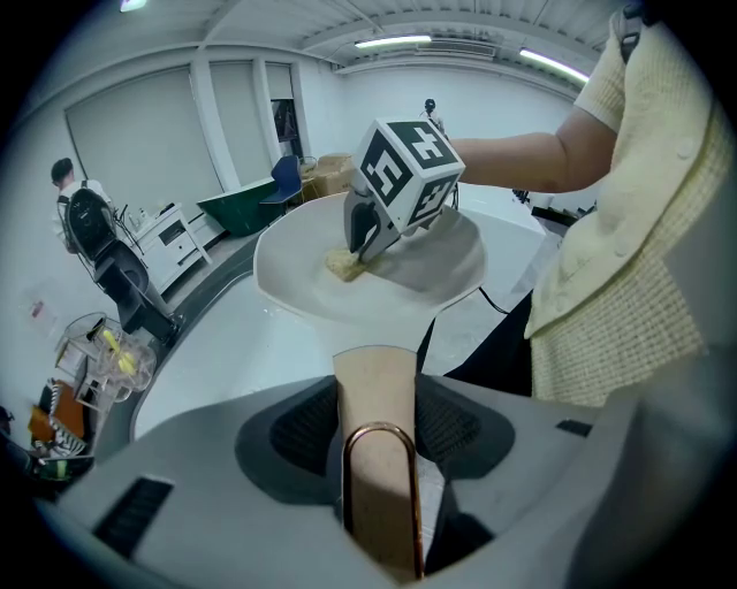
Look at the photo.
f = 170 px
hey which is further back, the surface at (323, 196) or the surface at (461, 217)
The surface at (323, 196)

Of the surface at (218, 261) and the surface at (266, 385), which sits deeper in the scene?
The surface at (218, 261)

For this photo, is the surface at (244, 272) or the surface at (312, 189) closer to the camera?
The surface at (244, 272)

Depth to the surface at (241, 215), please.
About 1.73 metres

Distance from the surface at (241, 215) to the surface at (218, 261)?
About 0.62 metres

